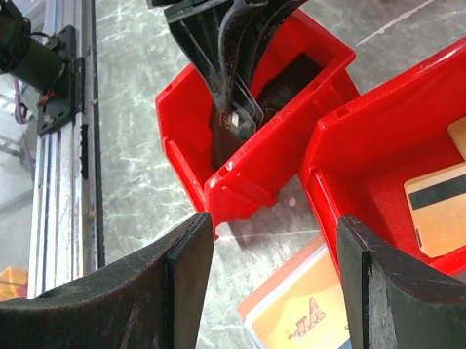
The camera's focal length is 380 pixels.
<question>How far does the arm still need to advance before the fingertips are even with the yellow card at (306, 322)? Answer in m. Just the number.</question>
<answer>0.010</answer>
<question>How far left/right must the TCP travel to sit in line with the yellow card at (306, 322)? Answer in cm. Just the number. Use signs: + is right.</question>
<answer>1.5</answer>
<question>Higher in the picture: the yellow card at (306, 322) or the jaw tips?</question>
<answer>the jaw tips</answer>
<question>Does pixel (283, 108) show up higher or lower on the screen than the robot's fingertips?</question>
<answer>higher</answer>
